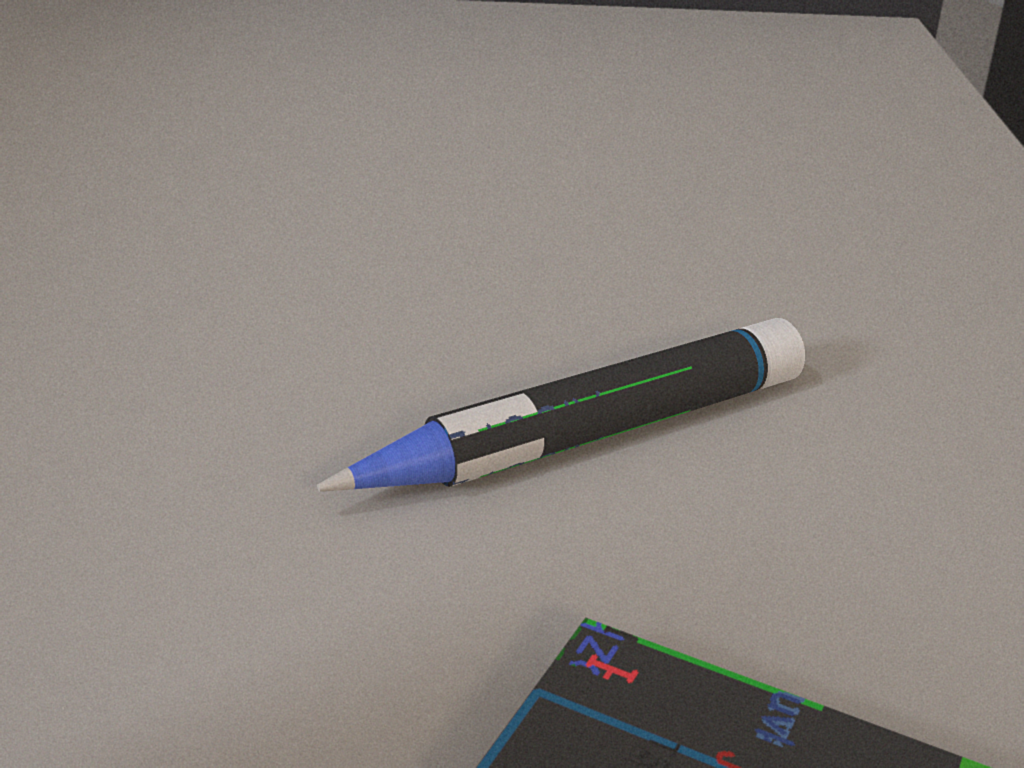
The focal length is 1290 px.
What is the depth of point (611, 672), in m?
0.249
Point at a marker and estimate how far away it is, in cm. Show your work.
Position in the image: (581, 409)
Edges: (550, 382), (570, 448)
Apparent size = sqrt((570 - 550)^2 + (448 - 382)^2) = 69 px
True size ≈ 1.8 cm
Distance = focal length * true size / apparent size = 1290 * 1.8 / 69 = 33.7 cm
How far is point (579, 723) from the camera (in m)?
0.238
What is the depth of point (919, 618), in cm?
28.5
